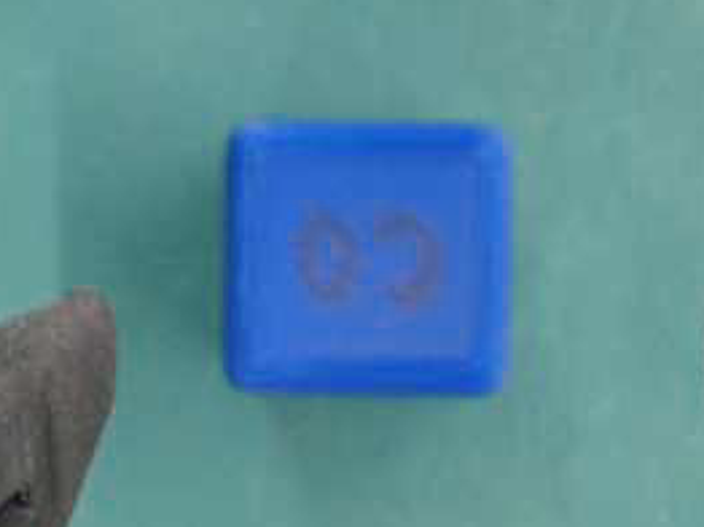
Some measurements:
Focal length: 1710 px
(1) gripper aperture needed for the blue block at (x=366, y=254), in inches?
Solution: 1.6 inches
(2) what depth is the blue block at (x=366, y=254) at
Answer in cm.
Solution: 24.0 centimeters
